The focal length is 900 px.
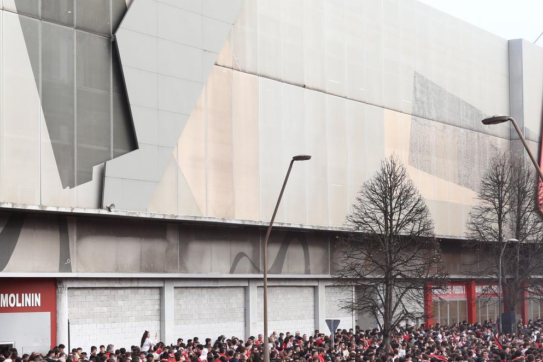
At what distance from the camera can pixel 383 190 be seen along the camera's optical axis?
133 ft

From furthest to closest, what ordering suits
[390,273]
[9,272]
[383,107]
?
[383,107] > [390,273] > [9,272]

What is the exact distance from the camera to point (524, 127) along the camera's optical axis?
64085 mm

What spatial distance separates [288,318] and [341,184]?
7.79 metres

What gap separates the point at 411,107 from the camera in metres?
54.1

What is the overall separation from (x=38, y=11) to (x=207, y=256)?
44.7ft

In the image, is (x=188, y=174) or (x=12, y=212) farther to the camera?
(x=188, y=174)

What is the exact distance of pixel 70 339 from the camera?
34.9 m

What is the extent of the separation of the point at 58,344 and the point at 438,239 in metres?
28.6

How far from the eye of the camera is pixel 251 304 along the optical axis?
144ft

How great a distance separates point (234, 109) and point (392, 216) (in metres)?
8.95

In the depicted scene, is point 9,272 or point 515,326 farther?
point 515,326

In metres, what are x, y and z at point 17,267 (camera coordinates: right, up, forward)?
(-9.48, -3.24, 33.34)

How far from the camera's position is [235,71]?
42642 millimetres

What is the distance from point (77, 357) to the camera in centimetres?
2611

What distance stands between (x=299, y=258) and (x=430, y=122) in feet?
47.3

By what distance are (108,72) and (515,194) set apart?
2560cm

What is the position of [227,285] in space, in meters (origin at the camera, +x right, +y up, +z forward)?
(-2.10, -5.04, 42.91)

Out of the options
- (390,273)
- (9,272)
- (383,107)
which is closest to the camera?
(9,272)

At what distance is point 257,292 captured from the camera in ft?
146

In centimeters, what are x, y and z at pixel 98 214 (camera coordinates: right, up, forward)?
(-682, -131, 3524)

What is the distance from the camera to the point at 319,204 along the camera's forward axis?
1840 inches
